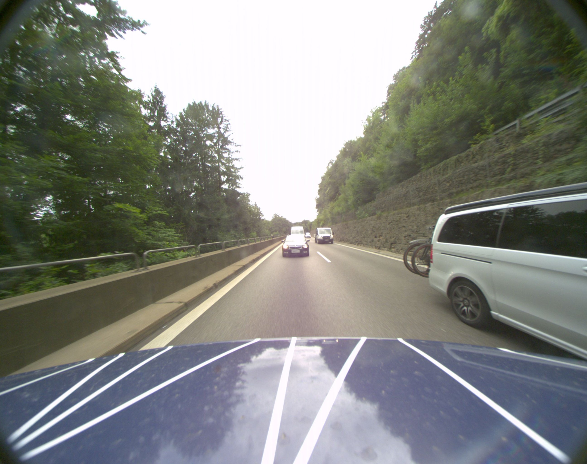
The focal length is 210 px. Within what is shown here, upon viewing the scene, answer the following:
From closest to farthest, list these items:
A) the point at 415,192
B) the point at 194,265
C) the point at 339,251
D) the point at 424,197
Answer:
the point at 194,265
the point at 424,197
the point at 415,192
the point at 339,251

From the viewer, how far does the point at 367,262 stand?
10498 millimetres

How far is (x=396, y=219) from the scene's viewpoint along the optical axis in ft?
45.4

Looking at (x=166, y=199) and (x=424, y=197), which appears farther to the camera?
(x=166, y=199)

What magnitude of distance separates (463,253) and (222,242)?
23167mm

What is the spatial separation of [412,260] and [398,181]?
599 inches

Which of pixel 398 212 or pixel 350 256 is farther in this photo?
pixel 398 212

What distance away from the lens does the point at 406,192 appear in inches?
585

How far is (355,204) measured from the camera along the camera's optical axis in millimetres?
27637

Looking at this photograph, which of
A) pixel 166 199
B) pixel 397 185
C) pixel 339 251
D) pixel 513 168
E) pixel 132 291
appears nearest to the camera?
pixel 132 291

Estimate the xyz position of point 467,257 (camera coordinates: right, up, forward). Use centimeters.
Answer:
(264, -35, 315)

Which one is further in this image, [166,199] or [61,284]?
[166,199]

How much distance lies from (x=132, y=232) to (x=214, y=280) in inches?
268

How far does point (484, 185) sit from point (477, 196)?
0.50 meters

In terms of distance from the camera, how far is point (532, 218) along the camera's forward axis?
240 centimetres

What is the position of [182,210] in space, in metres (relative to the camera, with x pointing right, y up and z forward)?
(-10.58, 2.28, 19.49)

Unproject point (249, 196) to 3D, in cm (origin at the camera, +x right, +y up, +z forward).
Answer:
(-807, 669, 3658)

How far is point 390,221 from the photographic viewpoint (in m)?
14.7

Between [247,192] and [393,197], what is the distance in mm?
27715

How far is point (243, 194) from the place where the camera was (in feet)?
106

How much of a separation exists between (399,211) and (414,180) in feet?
9.59

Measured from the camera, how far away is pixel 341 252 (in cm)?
1577

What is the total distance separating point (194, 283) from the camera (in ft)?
20.1
